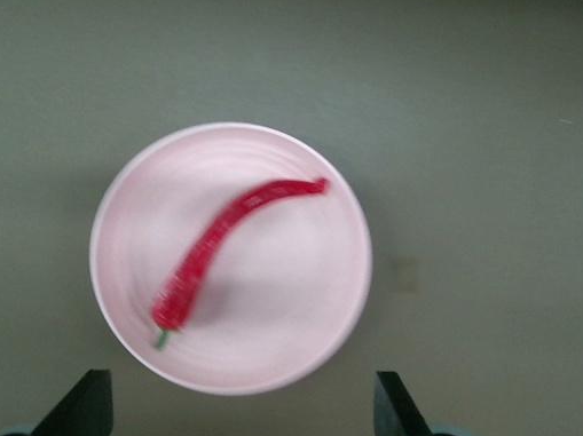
<question>Would you say the plate located at (327, 311) is wider than 5 inches? Yes or no?</question>
<answer>Yes</answer>
<question>I need the plate located at (327, 311) at the chili. Do I move it left or right in the picture?</question>
<answer>Left</answer>
<question>Please state whether the plate located at (327, 311) is down or up from the chili in the image frame.</question>
<answer>Down</answer>
